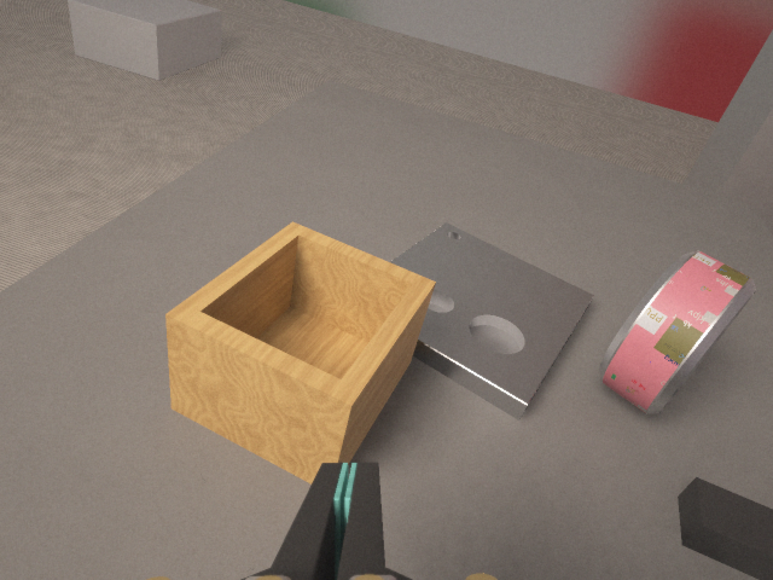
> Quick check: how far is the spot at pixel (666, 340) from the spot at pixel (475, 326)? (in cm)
10.3
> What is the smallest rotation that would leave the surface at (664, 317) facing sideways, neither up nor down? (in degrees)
34
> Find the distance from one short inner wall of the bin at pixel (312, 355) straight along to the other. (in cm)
7.2
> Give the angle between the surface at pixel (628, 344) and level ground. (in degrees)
82
